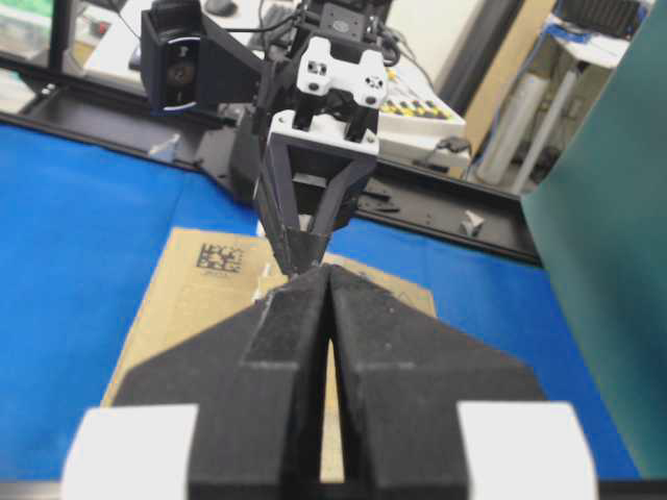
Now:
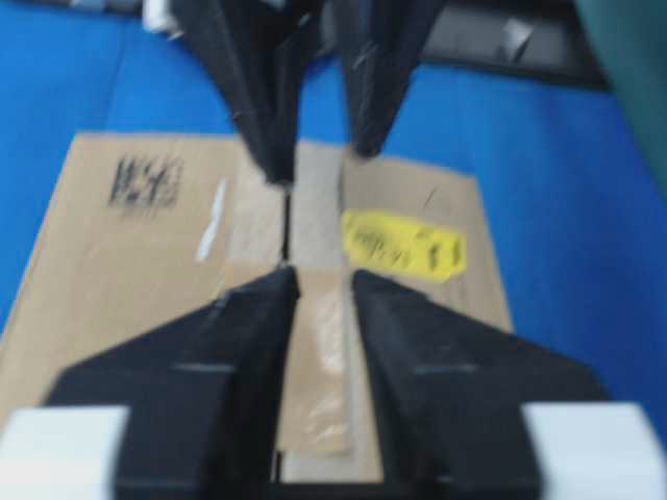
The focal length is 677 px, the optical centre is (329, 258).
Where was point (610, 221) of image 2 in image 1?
[533, 353]
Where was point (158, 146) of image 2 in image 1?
[228, 239]
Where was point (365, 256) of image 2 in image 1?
hidden
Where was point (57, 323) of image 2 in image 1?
[166, 324]
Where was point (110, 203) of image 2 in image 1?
[198, 265]
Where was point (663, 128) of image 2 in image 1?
[577, 293]
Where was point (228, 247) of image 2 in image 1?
hidden
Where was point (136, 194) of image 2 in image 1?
[214, 262]
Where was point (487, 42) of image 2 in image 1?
[451, 221]
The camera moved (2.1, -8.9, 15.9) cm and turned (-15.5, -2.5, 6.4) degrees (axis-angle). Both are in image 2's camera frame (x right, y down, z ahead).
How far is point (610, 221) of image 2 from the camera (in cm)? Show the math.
In image 1: (533, 353)
Lens distortion: small
With the camera's turn undone = (533, 353) rotated by (15.5, 2.5, -6.4) degrees = (566, 144)
Parallax in y = 144 - 221 = -77 px
Pixels from centre = 144 - 258 = -114 px
Depth = (focal length × move down - pixels from centre × move ahead) / parallax = (677 × (-8.9) - (-114) × 15.9) / (-77) = (-6025.3 - (-1812.6)) / (-77) = -4212.7 / (-77) = 54.7 cm
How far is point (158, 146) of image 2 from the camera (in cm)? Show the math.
In image 1: (228, 239)
Lens distortion: small
With the camera's turn undone = (228, 239) rotated by (15.5, 2.5, -6.4) degrees = (242, 61)
Parallax in y = 61 - 146 = -85 px
Pixels from centre = 61 - 258 = -197 px
Depth = (focal length × move down - pixels from centre × move ahead) / parallax = (677 × (-8.9) - (-197) × 15.9) / (-85) = (-6025.3 - (-3132.3)) / (-85) = -2893 / (-85) = 34.0 cm
